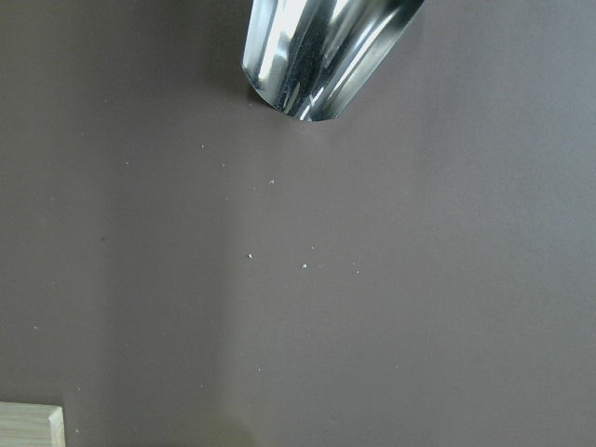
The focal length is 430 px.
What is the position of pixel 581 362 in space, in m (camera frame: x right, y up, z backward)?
(0.205, -0.102, -0.312)

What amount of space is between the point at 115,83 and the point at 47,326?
0.186 m

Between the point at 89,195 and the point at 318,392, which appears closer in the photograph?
the point at 89,195

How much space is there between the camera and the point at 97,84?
11.38 inches

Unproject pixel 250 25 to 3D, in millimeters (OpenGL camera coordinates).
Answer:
(-29, 115, -252)

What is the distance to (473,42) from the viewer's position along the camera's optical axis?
0.276 meters

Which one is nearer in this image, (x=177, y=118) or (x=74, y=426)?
(x=177, y=118)

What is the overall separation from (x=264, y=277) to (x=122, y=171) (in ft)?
0.406

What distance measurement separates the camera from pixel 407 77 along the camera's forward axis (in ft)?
0.923

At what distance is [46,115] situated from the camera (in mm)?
294

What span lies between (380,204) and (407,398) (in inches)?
5.82

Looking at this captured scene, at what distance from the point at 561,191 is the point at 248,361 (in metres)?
0.250

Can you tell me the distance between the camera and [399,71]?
0.281 m

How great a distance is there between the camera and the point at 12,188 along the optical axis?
0.304m

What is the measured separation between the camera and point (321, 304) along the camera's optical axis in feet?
1.019

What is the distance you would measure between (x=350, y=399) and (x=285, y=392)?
0.049m

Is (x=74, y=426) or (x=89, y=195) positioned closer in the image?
(x=89, y=195)

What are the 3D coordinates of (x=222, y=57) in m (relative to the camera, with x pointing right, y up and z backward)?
(-0.051, 0.109, -0.283)

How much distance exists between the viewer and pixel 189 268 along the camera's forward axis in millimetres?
310

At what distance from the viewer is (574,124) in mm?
283

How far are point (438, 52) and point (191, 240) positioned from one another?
0.208 metres
